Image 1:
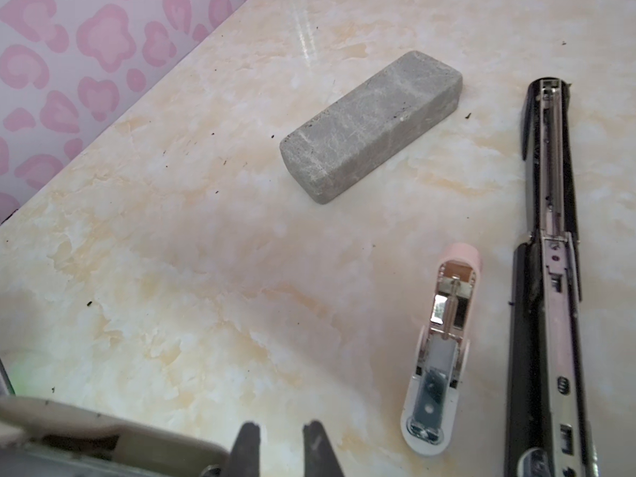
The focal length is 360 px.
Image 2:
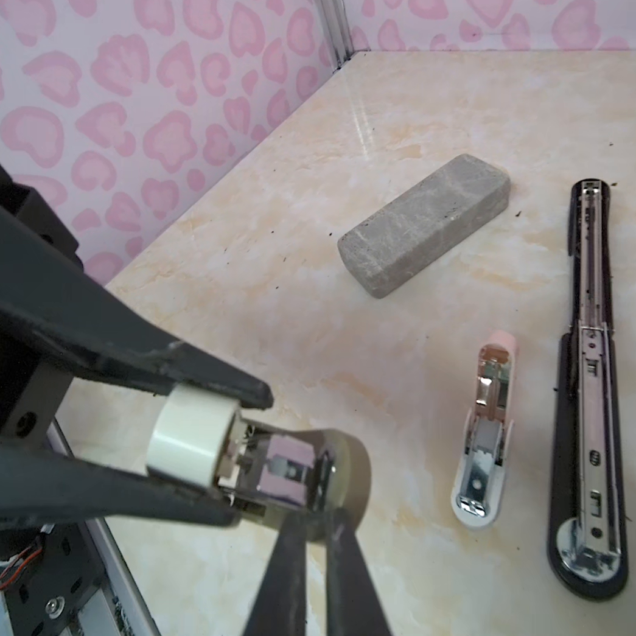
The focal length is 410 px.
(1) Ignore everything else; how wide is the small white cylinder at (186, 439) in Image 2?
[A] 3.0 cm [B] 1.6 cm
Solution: B
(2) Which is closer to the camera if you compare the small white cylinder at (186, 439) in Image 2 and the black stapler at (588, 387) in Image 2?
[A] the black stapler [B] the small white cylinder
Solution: B
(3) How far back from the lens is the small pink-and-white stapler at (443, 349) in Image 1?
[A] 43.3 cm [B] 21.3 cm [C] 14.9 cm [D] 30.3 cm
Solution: B
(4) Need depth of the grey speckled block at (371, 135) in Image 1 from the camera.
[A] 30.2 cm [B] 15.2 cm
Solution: A
